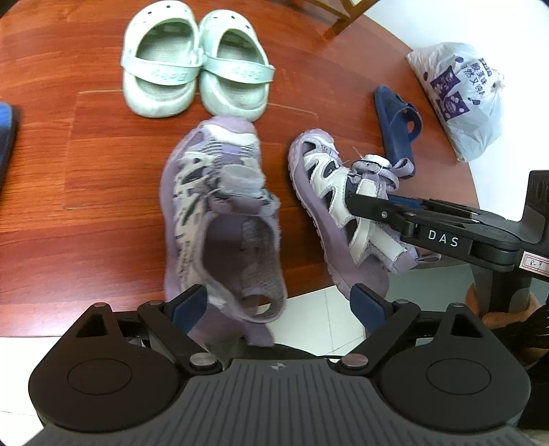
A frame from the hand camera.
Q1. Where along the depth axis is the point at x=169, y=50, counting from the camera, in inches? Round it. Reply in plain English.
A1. Depth: 8 in.

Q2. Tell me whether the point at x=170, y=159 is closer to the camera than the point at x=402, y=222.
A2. No.

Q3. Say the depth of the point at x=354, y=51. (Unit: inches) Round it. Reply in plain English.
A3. Estimated at 17 in.

